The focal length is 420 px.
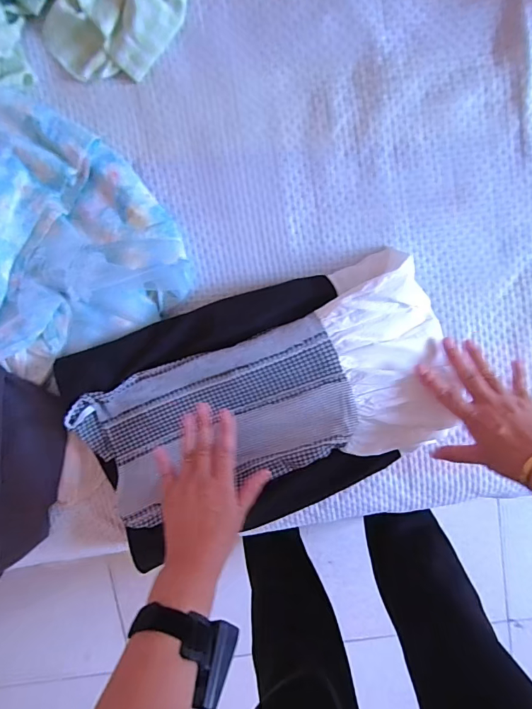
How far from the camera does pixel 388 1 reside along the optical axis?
1.588ft

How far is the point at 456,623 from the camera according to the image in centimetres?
58.9

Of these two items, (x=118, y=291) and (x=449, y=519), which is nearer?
(x=118, y=291)

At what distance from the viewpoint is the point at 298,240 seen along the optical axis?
1.713ft

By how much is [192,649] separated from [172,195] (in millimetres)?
481

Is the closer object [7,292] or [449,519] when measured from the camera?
[7,292]

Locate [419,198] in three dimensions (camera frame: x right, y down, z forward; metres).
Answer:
(0.189, -0.191, 0.515)

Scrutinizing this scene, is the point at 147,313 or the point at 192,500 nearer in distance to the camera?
the point at 192,500

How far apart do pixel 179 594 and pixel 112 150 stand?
0.50m

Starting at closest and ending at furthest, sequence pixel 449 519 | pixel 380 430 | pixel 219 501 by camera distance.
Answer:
pixel 219 501 → pixel 380 430 → pixel 449 519

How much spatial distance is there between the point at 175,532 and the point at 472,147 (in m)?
0.56

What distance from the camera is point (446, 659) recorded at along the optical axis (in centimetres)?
56.3

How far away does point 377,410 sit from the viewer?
1.635 ft

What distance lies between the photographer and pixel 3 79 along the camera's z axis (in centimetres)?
47.5

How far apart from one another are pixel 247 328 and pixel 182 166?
0.699 ft

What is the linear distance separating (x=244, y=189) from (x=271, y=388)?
9.61 inches

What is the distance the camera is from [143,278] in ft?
1.70

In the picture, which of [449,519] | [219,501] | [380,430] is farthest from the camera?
[449,519]

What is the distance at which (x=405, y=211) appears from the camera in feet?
1.70

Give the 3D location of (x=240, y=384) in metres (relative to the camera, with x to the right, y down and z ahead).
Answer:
(-0.031, 0.036, 0.508)

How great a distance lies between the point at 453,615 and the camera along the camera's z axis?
23.60 inches

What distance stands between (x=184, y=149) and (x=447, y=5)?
1.137 feet

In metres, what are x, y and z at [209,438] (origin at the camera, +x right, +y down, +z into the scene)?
(-0.063, 0.094, 0.472)
